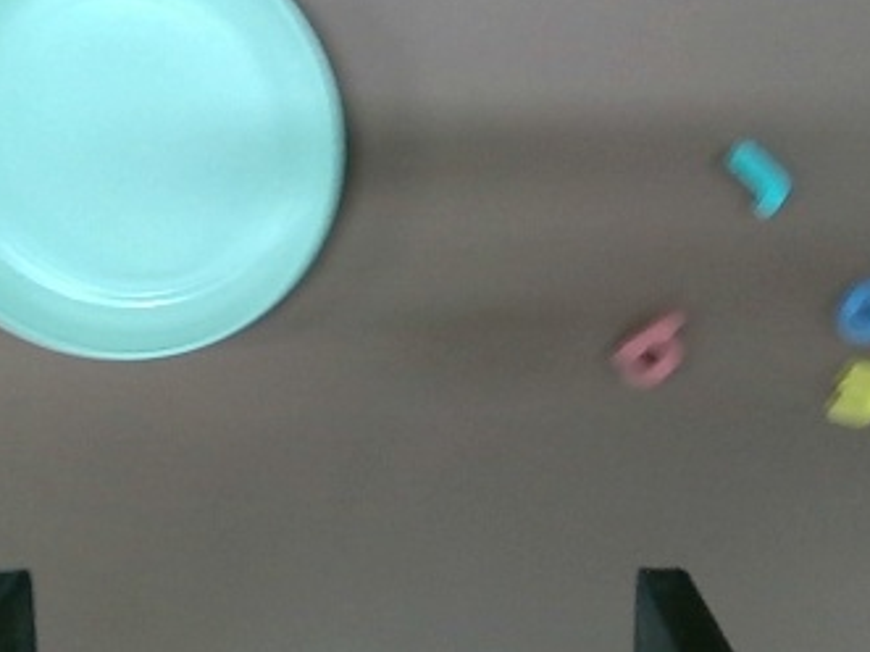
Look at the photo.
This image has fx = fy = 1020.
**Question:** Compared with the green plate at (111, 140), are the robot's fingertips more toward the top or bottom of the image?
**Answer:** Bottom.

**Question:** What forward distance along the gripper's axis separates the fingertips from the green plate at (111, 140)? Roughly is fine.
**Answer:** 29 centimeters.

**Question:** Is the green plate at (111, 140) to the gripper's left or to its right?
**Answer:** Left.

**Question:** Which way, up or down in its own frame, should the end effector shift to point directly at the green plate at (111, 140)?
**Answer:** Up.

